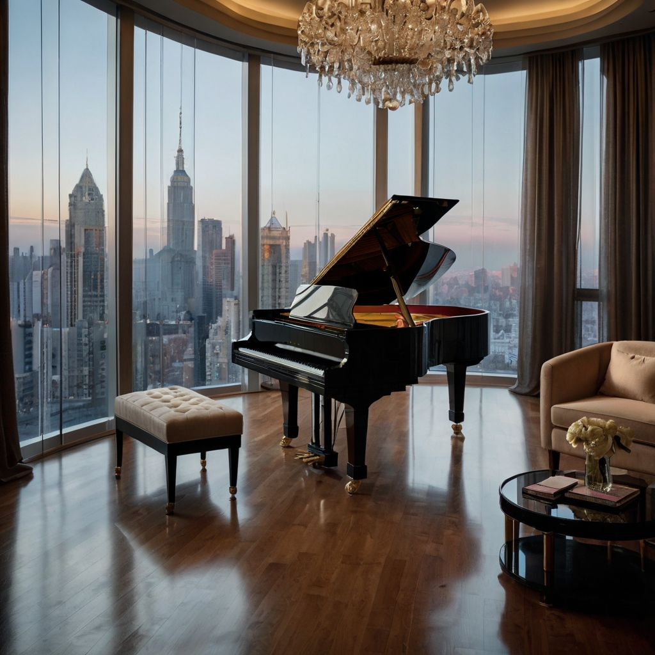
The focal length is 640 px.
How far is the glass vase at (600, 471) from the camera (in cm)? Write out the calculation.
Edge pixels: (602, 456), (602, 491)
Physical size ~ 15.2 cm
Size in pixels = 491 - 456 = 35 px
Distance = focal length * physical size / size in pixels = 640 * 15.2 / 35 = 277.9 cm
